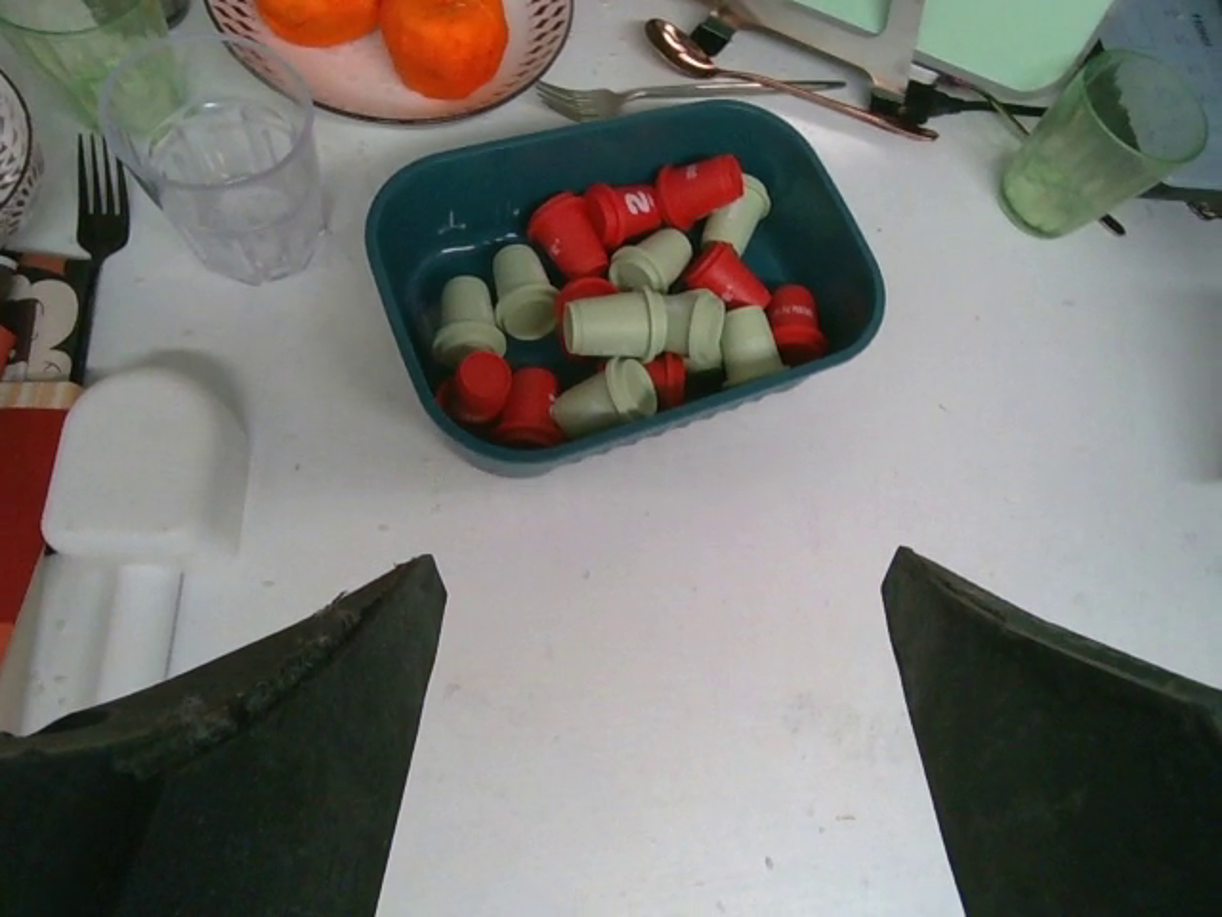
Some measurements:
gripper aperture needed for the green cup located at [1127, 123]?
72 mm.
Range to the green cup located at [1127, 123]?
464 mm.
